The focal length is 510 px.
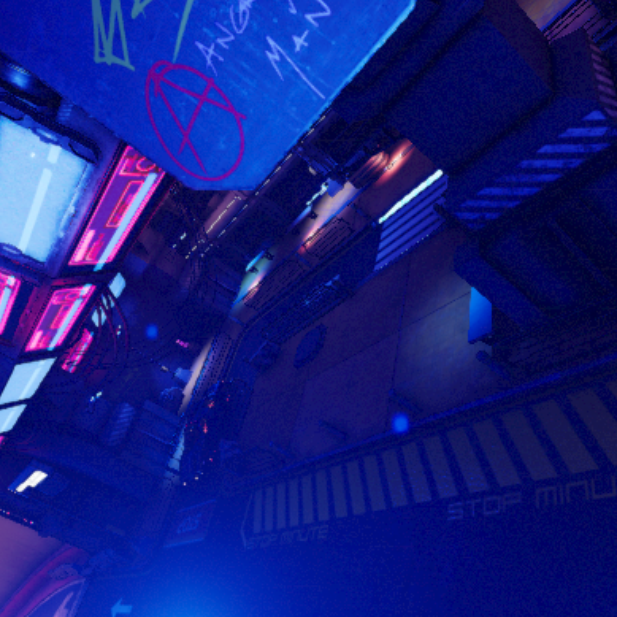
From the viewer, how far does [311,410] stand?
18.4m

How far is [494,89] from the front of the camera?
9.45 meters

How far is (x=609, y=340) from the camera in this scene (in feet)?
34.7

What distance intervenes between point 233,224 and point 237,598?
1000 inches

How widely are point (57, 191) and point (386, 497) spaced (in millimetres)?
10315

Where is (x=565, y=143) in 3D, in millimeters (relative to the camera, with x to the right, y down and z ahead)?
(4328, -2730, 9617)

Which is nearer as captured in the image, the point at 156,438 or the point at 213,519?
the point at 213,519

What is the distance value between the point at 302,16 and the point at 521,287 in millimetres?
7545

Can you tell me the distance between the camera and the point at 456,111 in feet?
32.2

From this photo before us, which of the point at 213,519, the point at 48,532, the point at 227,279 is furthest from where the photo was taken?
the point at 227,279

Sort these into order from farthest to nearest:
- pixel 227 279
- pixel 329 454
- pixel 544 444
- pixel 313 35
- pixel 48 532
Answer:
pixel 227 279 → pixel 48 532 → pixel 329 454 → pixel 544 444 → pixel 313 35

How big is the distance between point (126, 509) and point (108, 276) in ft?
69.1

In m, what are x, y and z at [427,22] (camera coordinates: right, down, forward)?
(1.77, -4.32, 8.69)

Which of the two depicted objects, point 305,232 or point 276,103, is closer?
point 276,103

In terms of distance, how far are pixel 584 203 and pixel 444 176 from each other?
1198 cm

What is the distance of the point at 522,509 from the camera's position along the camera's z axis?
32.4 feet

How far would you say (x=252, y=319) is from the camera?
31.0 metres

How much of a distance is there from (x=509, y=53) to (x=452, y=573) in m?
9.48

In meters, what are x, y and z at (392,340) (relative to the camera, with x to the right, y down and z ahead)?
(2.65, 1.13, 16.83)

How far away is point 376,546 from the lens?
1214 cm

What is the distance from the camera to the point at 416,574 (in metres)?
10.8

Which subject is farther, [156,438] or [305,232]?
[305,232]

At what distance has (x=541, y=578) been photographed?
8.78 meters
